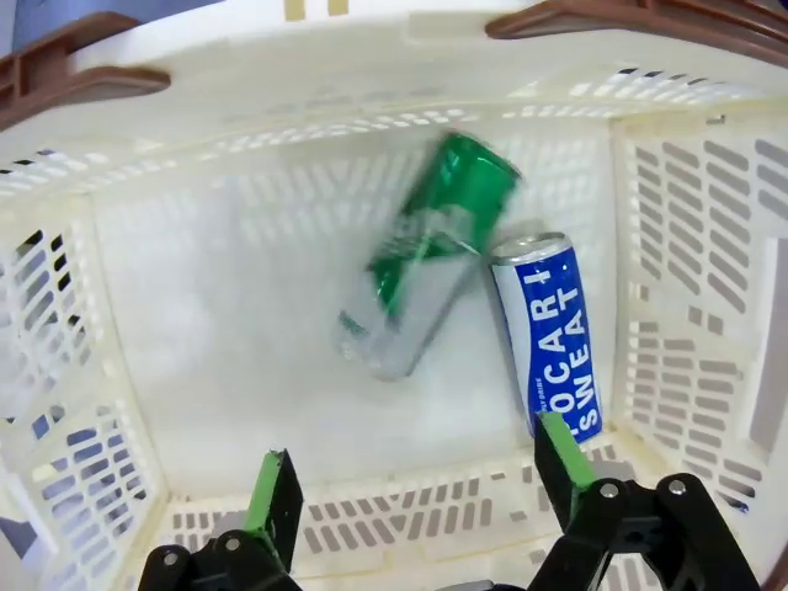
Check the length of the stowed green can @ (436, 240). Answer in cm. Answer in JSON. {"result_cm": 14.6}
